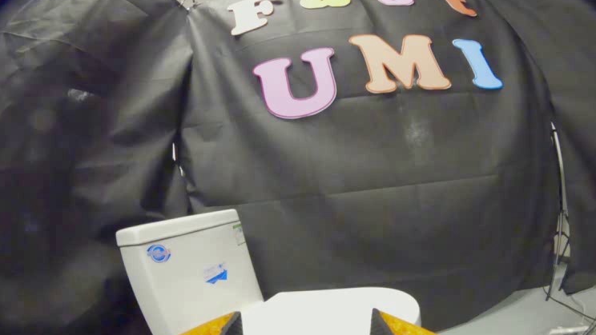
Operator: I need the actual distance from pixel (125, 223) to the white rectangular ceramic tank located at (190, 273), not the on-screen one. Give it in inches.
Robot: 10.4 in
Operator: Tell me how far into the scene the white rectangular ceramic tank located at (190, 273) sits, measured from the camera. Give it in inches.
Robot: 19.0 in
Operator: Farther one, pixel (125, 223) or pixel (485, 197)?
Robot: pixel (485, 197)
